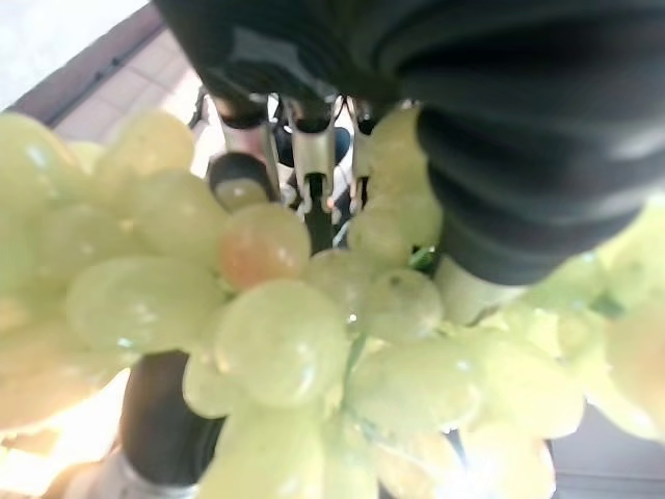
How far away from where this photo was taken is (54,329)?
0.249 feet

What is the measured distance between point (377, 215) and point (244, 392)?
0.173ft

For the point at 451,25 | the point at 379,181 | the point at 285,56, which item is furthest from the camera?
the point at 379,181

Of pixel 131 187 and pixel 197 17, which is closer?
pixel 197 17

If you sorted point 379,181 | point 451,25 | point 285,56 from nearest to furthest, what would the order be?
point 451,25 → point 285,56 → point 379,181

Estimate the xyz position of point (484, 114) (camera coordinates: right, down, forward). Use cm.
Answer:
(2.2, -2.3, 4.9)

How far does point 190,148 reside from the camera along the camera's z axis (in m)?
0.096

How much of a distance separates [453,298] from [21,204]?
0.340 feet

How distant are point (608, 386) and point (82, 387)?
12.0cm

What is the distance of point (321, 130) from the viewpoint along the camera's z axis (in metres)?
0.126

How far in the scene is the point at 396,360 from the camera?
82 mm

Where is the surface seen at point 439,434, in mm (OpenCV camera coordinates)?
(28, 45, 89)

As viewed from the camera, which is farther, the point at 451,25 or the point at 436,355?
the point at 436,355

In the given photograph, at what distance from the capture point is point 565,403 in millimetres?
81

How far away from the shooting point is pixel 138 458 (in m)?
0.102

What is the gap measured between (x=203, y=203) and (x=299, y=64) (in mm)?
39

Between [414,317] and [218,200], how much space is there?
0.188ft

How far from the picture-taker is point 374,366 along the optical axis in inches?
3.31

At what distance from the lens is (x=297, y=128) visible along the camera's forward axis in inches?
4.83

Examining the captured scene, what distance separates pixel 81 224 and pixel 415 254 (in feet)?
0.266

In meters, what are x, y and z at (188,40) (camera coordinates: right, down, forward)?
(-0.030, -0.047, 0.067)

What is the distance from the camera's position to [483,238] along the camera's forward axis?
0.061 meters

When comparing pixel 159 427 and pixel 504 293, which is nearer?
pixel 504 293
